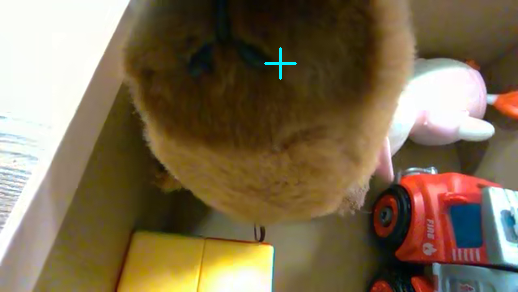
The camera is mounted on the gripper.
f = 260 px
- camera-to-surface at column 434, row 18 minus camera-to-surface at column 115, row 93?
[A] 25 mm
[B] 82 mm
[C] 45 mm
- [B] 82 mm
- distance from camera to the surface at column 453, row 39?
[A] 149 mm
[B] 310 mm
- [A] 149 mm
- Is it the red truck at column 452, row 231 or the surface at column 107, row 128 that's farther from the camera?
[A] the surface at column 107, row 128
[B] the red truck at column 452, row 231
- [B] the red truck at column 452, row 231
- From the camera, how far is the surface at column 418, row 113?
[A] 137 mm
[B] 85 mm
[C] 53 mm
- [A] 137 mm
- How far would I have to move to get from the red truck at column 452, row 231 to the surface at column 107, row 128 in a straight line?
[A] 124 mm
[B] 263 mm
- [A] 124 mm
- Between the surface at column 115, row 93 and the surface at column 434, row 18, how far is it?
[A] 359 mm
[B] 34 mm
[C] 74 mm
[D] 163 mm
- [D] 163 mm
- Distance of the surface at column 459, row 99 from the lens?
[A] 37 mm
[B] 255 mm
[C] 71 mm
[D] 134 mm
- [D] 134 mm
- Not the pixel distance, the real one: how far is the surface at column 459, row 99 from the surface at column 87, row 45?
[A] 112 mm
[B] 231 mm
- [B] 231 mm
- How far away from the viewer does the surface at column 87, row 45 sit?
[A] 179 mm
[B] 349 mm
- [A] 179 mm
